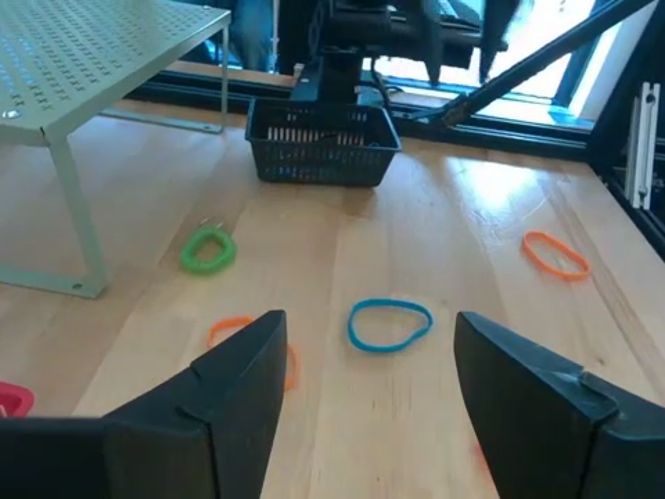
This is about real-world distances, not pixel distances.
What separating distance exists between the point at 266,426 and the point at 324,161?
39.0 centimetres

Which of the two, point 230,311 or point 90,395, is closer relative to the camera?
point 90,395

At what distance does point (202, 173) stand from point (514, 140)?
1.337 ft

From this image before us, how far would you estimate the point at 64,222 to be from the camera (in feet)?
1.259

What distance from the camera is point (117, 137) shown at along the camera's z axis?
513 mm

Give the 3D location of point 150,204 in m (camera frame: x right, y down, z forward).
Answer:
(-0.171, -0.042, 0.419)

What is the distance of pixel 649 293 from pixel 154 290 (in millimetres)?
427

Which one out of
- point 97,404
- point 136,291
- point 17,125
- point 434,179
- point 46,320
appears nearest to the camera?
point 17,125

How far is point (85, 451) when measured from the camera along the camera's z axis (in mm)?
35

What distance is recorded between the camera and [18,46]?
1.040 ft

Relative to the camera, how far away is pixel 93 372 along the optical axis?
0.905 feet

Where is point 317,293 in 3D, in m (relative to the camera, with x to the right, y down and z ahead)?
(-0.011, 0.034, 0.354)

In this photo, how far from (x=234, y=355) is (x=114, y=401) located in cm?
22.7

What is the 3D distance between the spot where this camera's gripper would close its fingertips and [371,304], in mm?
242

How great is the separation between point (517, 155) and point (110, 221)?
0.502m

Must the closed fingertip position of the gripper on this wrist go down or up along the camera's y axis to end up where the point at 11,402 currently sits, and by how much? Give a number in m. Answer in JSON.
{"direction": "down", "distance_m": 0.049}

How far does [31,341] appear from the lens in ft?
0.943

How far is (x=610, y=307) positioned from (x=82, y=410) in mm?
406

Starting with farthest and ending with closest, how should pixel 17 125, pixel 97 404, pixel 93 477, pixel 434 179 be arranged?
1. pixel 434 179
2. pixel 97 404
3. pixel 17 125
4. pixel 93 477

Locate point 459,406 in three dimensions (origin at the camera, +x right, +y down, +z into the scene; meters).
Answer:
(0.082, 0.101, 0.288)

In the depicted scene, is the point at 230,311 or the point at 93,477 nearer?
the point at 93,477

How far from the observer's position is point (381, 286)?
370 millimetres

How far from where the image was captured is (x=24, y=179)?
1.400ft

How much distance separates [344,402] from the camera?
0.920 ft

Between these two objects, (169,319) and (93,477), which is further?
(169,319)

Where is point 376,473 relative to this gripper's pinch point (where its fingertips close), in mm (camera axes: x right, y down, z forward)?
(15, 105, 139)

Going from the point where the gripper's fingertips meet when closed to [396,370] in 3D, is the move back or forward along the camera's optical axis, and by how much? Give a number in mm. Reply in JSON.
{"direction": "forward", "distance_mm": 195}
